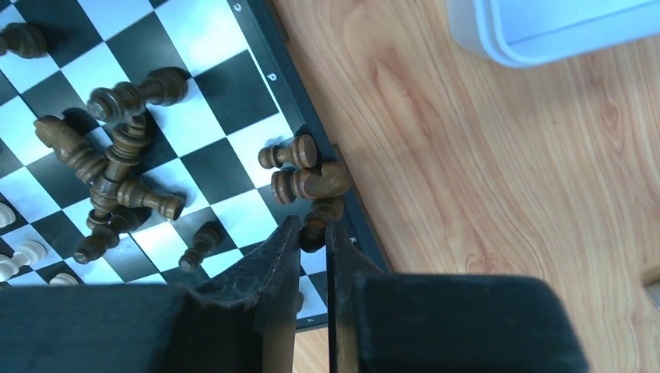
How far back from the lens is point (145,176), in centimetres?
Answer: Its depth is about 18.7 centimetres.
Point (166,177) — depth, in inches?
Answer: The camera is 7.3 inches from point (166,177).
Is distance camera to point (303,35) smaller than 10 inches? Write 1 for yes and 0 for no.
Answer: 1
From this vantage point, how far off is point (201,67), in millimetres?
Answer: Depth: 155 millimetres.
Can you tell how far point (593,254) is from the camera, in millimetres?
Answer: Depth: 188 millimetres.
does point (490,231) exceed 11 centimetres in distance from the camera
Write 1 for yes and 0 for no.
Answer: 1
